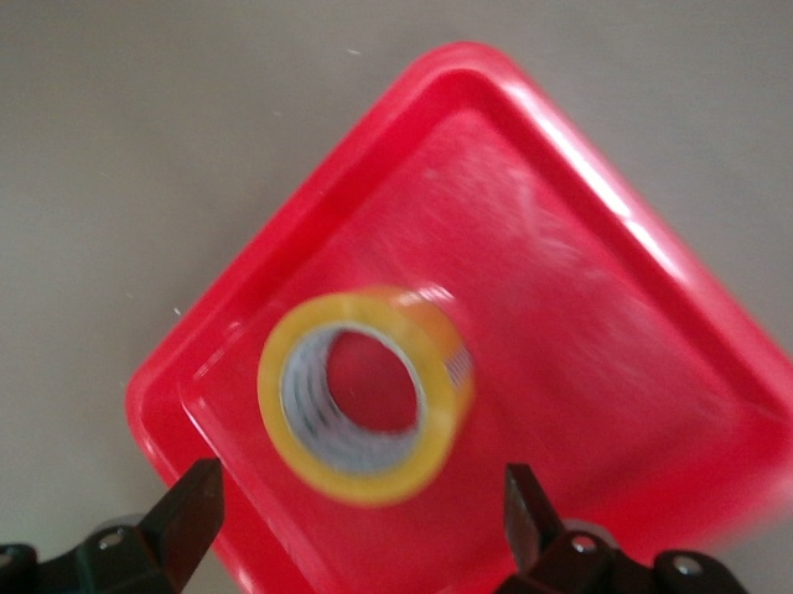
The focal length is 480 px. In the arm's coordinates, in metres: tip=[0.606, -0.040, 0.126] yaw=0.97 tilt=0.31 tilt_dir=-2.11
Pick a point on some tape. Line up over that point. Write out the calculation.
Tape: pixel (359, 464)
Going straight down, the gripper lands at: (421, 402)
Error right in the picture ≈ -0.038 m
Error up in the picture ≈ -0.042 m
Picture right, in the arm's axes = (cos(yaw), sin(yaw)) = (cos(0.97), sin(0.97)) = (0.565, 0.825)
Picture up, in the arm's axes = (-sin(yaw), cos(yaw)) = (-0.825, 0.565)
Move = error right × picture right + error up × picture up = -0.038 × (0.565, 0.825) + (-0.042) × (-0.825, 0.565) = (0.013, -0.055) m
Goal = tip + move = (0.606, -0.040) + (0.013, -0.055) = (0.619, -0.095) m
Length of the move = √(0.013² + (-0.055)²) = 0.057 m
Lined up before the move (within 0.02 m)? 0.057 ≥ 0.02, so no
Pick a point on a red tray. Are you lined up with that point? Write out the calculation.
Red tray: pixel (628, 380)
Going straight down, the gripper lands at: (421, 402)
Error right in the picture ≈ 0.099 m
Error up in the picture ≈ 0.005 m
Picture right, in the arm's axes = (cos(yaw), sin(yaw)) = (cos(0.97), sin(0.97)) = (0.565, 0.825)
Picture up, in the arm's axes = (-sin(yaw), cos(yaw)) = (-0.825, 0.565)
Move = error right × picture right + error up × picture up = 0.099 × (0.565, 0.825) + 0.005 × (-0.825, 0.565) = (0.052, 0.084) m
Goal = tip + move = (0.606, -0.040) + (0.052, 0.084) = (0.658, 0.044) m
Length of the move = √(0.052² + 0.084²) = 0.099 m
Lined up (within 0.02 m)? 0.099 ≥ 0.02, so no
